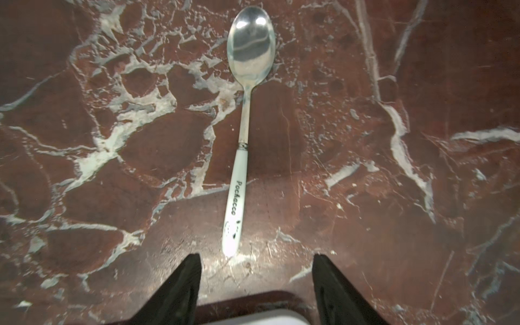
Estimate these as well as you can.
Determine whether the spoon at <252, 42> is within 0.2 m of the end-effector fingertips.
yes
